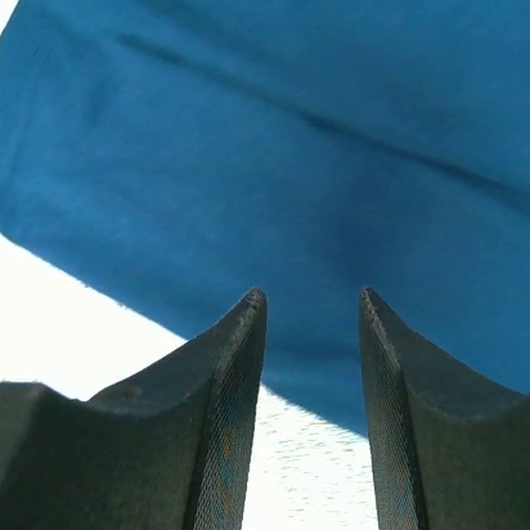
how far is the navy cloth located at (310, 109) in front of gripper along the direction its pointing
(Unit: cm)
Roughly 8.4cm ahead of the tips.

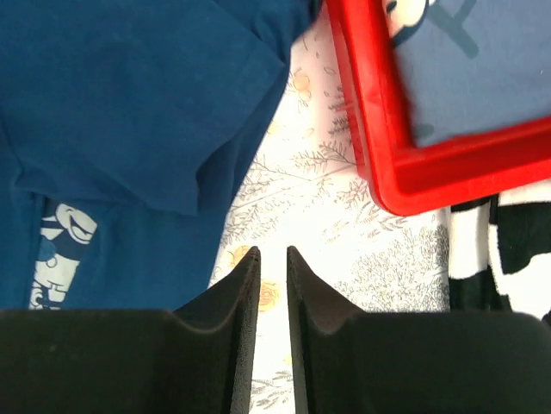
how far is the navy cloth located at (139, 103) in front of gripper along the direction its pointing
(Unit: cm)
Roughly 12.8cm ahead of the tips.

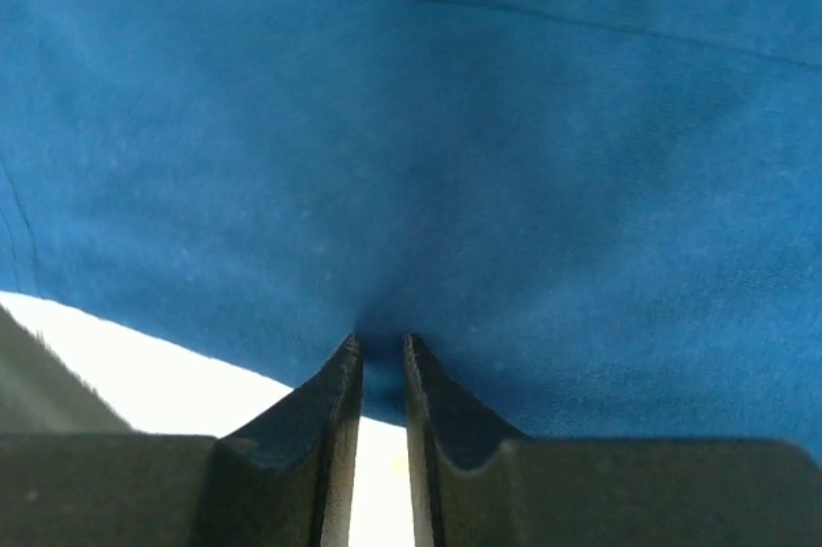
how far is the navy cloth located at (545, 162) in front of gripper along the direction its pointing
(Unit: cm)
Roughly 1.4cm ahead of the tips.

